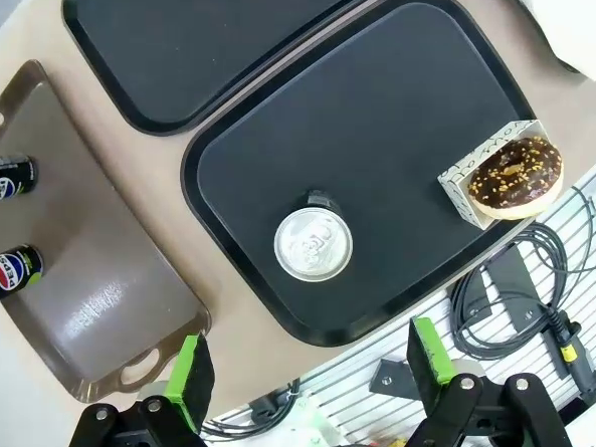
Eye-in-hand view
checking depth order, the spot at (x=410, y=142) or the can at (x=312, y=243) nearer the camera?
the can at (x=312, y=243)

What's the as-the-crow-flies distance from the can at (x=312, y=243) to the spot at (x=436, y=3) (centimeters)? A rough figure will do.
28 cm

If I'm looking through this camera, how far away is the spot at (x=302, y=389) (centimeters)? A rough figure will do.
58 cm

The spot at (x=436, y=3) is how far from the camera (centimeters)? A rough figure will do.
31 cm

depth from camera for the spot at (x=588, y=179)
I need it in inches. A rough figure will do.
20 in

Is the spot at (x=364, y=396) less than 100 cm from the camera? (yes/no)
yes

